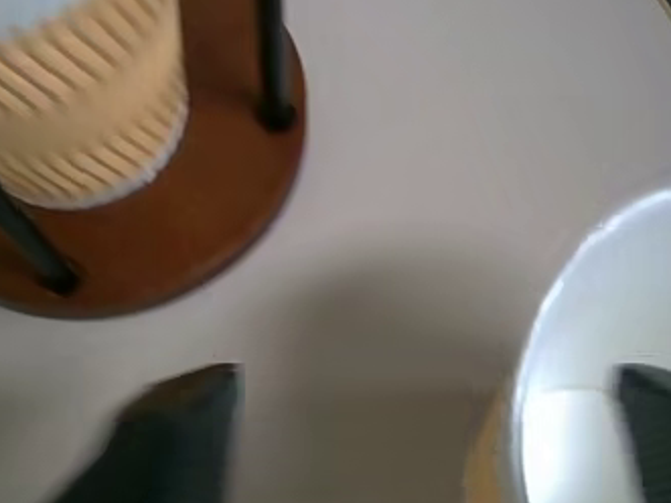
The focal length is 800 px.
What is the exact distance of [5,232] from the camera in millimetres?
154

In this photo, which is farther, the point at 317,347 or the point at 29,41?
the point at 317,347

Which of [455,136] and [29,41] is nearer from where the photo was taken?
[29,41]

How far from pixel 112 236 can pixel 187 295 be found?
0.87 inches

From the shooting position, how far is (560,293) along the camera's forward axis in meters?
0.106

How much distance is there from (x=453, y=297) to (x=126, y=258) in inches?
3.06

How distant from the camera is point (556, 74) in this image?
221mm

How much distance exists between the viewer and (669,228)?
119 millimetres

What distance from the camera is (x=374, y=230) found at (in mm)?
200

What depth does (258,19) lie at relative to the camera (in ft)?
0.535

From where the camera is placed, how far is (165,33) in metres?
0.164

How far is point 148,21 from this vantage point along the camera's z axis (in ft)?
0.506

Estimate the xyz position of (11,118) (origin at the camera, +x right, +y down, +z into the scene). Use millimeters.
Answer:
(-59, -24, 148)

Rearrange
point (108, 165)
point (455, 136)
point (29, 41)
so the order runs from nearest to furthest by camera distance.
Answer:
point (29, 41)
point (108, 165)
point (455, 136)

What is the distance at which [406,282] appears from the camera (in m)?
0.195

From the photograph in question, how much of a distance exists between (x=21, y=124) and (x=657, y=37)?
17.0cm

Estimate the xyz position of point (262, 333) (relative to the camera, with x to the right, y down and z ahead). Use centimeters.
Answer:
(-1.7, 2.0, 18.8)

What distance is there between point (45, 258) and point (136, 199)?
0.103ft

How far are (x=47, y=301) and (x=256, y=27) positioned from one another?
7.7 centimetres

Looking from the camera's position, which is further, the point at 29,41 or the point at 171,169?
the point at 171,169

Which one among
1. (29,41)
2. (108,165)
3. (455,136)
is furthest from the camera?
(455,136)

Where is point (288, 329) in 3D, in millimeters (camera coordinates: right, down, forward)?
(-11, 19, 189)

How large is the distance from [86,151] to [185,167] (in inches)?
1.26
